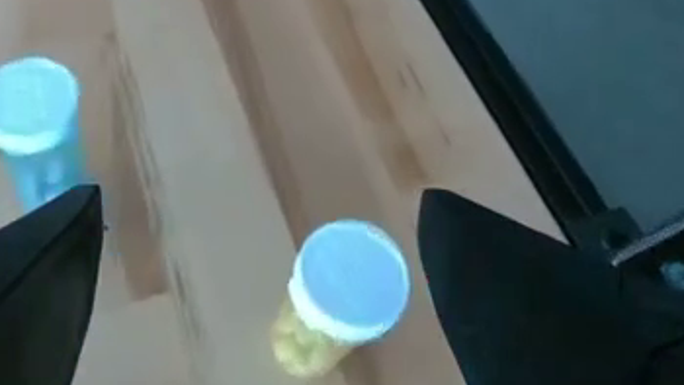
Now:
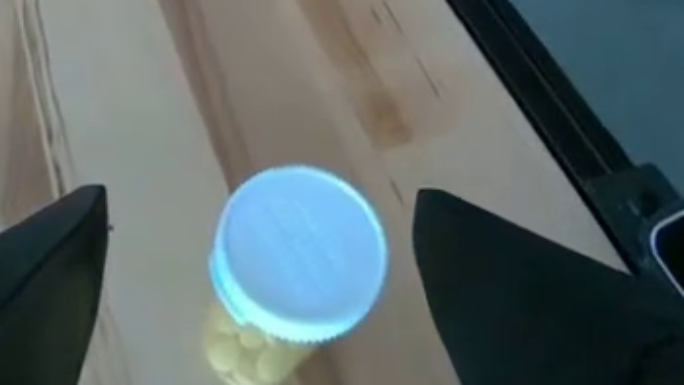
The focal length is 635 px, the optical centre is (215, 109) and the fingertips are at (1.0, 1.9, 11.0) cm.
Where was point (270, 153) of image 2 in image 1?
[319, 197]
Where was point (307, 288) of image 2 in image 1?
[355, 305]
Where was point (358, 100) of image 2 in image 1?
[385, 150]
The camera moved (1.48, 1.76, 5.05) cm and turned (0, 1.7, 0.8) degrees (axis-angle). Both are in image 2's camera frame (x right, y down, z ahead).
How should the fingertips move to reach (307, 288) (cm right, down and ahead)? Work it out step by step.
Match in image 1: (355, 305)
Lens distortion: small
Without the rotation = (355, 305) rotated by (0, -1.7, -0.8) degrees = (338, 302)
Shift in x = 338 − 307 = 31 px
Pixels from centre = 338 − 215 = 123 px
Depth = (focal length × move right − pixels from centre × move ahead) ÷ shift = (635 × 1.48 − 123 × 5.05) ÷ 31 = (939.8 − 621.15) ÷ 31 = 318.65 ÷ 31 = 10.3 cm
Right of the camera = (x − centre x) × depth ÷ focal length = (307 − 215) × 10.3 ÷ 635 = 1.5 cm
Down from the camera = (y − centre y) × depth ÷ focal length = (288 − 109) × 10.3 ÷ 635 = 2.9 cm
From the fingertips = (right, down, depth) − fingertips = (1.5, 2.9, 10.3) − (1.0, 1.9, 11.0) = (0.5, 1.0, -0.7) cm
Would the fingertips close on that exact spot? yes
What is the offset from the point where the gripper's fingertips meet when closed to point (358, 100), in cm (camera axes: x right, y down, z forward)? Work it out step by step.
Match in image 1: (385, 150)
Lens distortion: small
Without the rotation = (385, 150) rotated by (0, -1.7, -0.8) degrees = (366, 147)
Shift in y = 147 − 100 = 47 px
Pixels from centre = 147 − 109 = 38 px
Depth = (focal length × move down − pixels from centre × move ahead) ÷ shift = (635 × 1.76 − 38 × 5.05) ÷ 47 = (1117.6 − 191.9) ÷ 47 = 925.7 ÷ 47 = 19.7 cm
Right of the camera = (x − centre x) × depth ÷ focal length = (358 − 215) × 19.7 ÷ 635 = 4.4 cm
Down from the camera = (y − centre y) × depth ÷ focal length = (100 − 109) × 19.7 ÷ 635 = -0.3 cm
From the fingertips = (right, down, depth) − fingertips = (4.4, -0.3, 19.7) − (1.0, 1.9, 11.0) = (3.4, -2.2, 8.7) cm
Would the fingertips close on that exact spot? no
